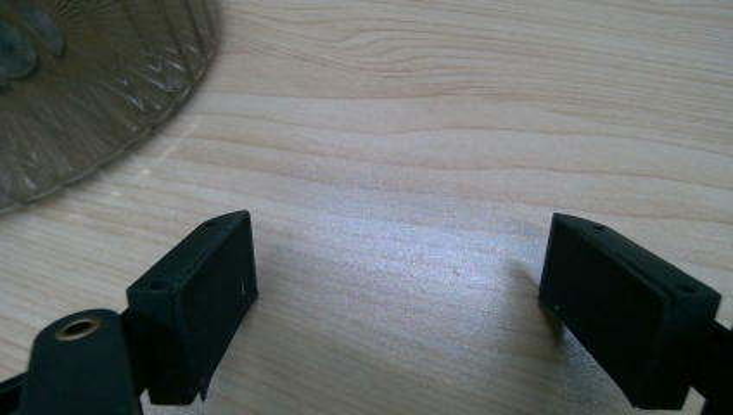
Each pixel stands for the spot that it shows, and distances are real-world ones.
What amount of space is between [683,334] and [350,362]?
0.07 m

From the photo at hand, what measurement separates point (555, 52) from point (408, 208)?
3.76 inches

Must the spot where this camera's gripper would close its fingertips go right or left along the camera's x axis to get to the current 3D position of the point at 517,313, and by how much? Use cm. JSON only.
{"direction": "right", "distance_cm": 3.2}

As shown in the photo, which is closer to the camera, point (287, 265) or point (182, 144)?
point (287, 265)

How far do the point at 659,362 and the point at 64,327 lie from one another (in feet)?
0.31

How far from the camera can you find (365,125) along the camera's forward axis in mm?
131

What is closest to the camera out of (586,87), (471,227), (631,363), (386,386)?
(631,363)

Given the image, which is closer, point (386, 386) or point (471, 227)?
point (386, 386)

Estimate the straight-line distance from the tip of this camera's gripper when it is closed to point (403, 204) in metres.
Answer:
0.009

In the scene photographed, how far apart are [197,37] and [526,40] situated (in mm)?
126

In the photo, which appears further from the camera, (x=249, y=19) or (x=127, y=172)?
(x=249, y=19)

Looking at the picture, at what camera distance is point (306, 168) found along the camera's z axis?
0.12 metres

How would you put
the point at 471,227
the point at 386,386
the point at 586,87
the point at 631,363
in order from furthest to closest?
1. the point at 586,87
2. the point at 471,227
3. the point at 386,386
4. the point at 631,363

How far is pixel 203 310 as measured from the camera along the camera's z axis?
0.214 feet

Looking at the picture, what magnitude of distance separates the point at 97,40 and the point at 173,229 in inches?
2.08

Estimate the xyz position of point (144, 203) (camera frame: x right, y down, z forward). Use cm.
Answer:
(-6.8, -0.1, 11.5)

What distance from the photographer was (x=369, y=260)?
4.21 inches

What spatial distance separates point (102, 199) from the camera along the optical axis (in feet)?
0.38

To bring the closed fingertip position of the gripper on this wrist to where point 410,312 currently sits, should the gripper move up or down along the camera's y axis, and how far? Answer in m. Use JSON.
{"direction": "down", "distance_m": 0.021}

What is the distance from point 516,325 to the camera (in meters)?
0.10

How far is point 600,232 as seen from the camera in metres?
0.08

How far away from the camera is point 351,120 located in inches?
5.19

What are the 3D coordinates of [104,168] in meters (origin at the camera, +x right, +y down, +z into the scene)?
(-0.084, -0.012, 0.120)

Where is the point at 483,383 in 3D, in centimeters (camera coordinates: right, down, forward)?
(2.9, 4.3, 9.2)

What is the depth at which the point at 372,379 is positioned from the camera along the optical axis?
0.302 feet

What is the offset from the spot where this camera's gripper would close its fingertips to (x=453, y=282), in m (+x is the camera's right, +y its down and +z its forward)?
(0.016, 0.014, -0.008)

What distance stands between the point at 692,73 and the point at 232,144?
175 mm
